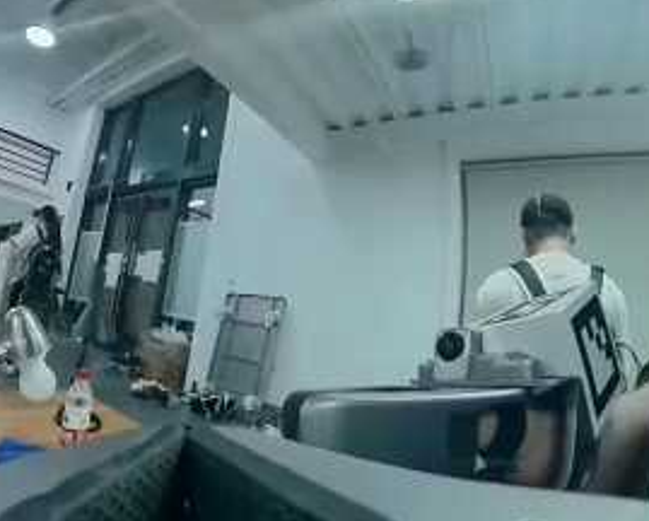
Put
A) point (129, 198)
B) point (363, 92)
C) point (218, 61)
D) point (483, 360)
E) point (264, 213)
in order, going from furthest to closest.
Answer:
point (129, 198), point (264, 213), point (363, 92), point (218, 61), point (483, 360)

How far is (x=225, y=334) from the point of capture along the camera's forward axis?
3.260 m

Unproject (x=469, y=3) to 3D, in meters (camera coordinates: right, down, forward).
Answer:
(0.878, -1.342, 1.823)

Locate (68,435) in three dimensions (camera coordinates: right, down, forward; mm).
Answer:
(-552, 423, 647)

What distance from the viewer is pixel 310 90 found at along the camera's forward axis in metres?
2.651

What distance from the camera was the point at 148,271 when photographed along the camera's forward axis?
4.062 metres

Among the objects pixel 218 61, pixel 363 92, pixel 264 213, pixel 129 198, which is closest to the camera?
pixel 218 61

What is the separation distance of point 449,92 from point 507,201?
2.987 ft

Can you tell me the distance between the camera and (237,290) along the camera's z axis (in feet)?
11.051

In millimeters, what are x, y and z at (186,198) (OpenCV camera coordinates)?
(-1600, -749, 4097)

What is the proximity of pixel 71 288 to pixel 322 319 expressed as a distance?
12.987 feet

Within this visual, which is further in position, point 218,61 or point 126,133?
point 126,133

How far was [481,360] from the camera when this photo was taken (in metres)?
0.208

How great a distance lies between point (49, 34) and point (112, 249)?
11.019 feet

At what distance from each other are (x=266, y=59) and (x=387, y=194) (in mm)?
1430

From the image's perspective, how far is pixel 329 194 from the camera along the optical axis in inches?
127.77

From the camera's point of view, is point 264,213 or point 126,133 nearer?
point 264,213

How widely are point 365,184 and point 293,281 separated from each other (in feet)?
3.343

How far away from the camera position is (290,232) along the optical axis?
10.836 ft

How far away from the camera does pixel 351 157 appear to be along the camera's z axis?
323.5 centimetres

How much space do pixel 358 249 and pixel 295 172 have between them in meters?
0.946

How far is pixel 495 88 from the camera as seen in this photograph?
2.585 m

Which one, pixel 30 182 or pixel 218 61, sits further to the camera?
pixel 30 182
